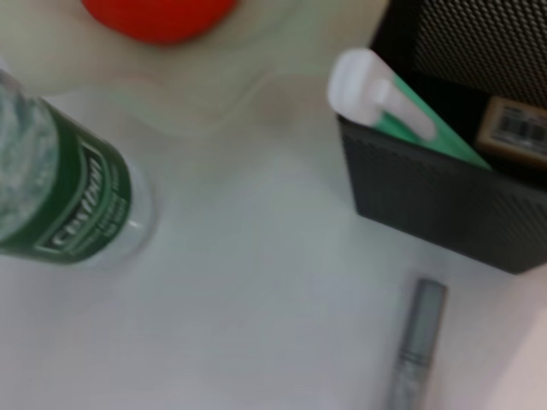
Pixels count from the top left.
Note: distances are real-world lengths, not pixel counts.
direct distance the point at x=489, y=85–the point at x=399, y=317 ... 103 millimetres.
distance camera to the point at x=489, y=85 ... 216 millimetres.
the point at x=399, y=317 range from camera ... 219 millimetres.
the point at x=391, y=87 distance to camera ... 123 millimetres.
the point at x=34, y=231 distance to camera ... 177 millimetres.
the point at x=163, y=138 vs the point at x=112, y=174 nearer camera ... The point at x=112, y=174.
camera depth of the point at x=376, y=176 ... 162 millimetres.
